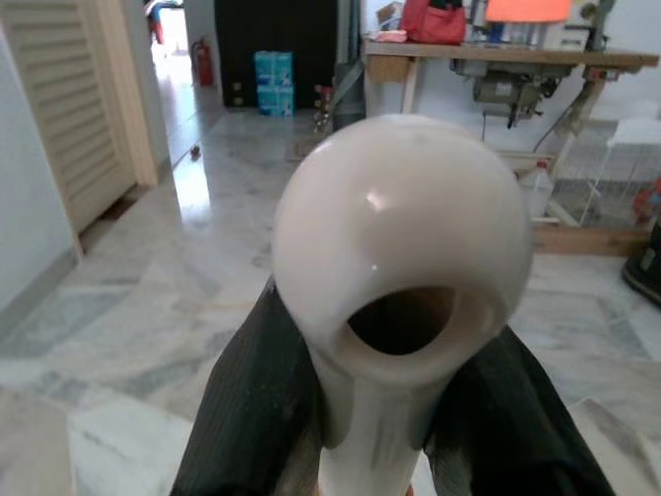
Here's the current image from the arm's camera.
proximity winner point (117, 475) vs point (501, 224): Point (501, 224).
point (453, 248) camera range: 60 millimeters.
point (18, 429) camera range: 863 millimeters.
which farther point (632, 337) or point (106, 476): Point (632, 337).
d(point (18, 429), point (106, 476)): 237 millimeters.
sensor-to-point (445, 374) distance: 63 millimeters.
